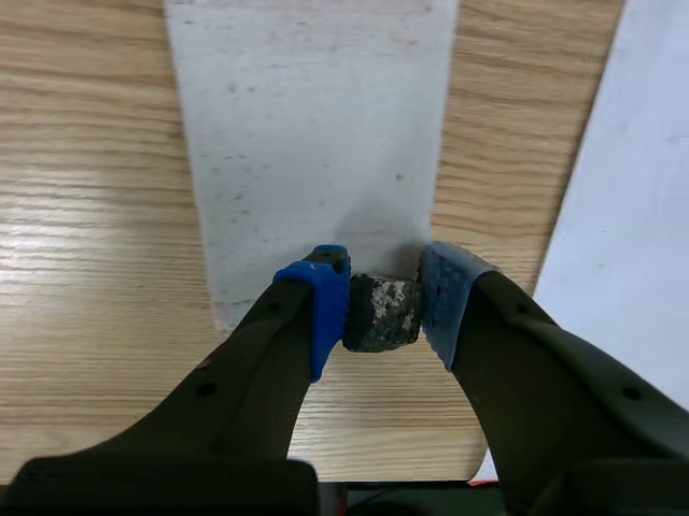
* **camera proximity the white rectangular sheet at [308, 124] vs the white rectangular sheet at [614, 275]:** white rectangular sheet at [308, 124]
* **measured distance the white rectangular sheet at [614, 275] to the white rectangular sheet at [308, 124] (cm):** 10.9
